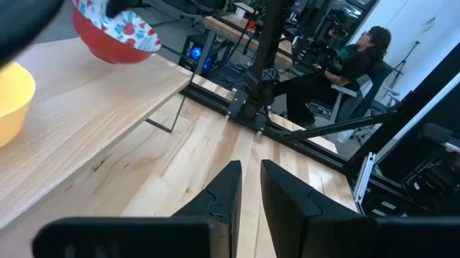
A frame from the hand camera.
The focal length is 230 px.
Would you say the yellow bowl at x=16, y=79 is left or right of the gripper? Answer: left
how far forward along the approach axis is the yellow bowl at x=16, y=79 relative to the finger tips Answer: 4.6 inches
Per the end effector's camera, does it need to go up or down to point at the yellow bowl at x=16, y=79? Answer: up
